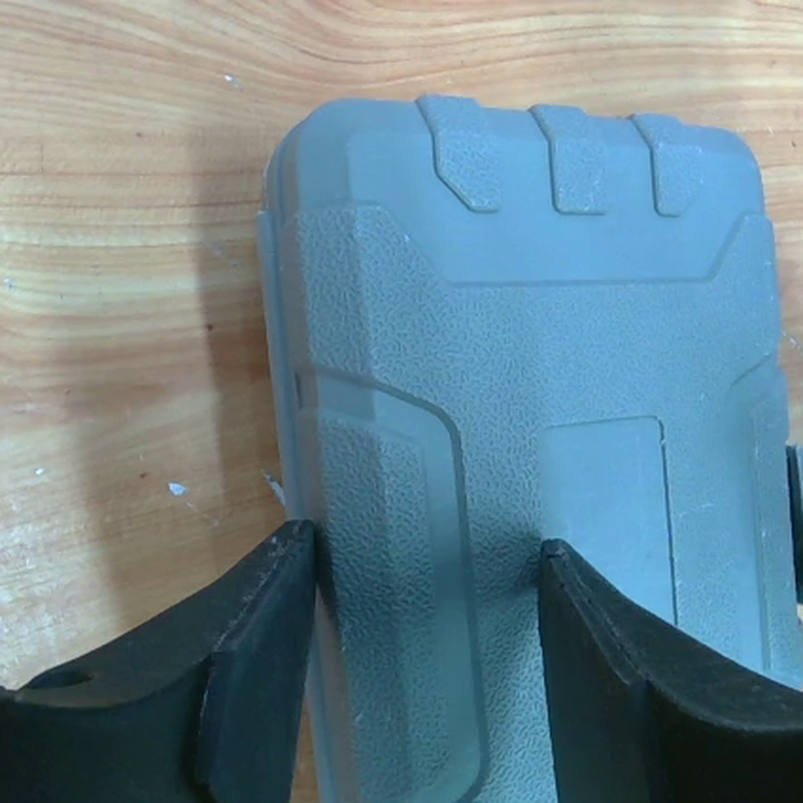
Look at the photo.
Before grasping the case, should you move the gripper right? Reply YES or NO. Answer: YES.
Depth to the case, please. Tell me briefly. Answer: Roughly 151 millimeters.
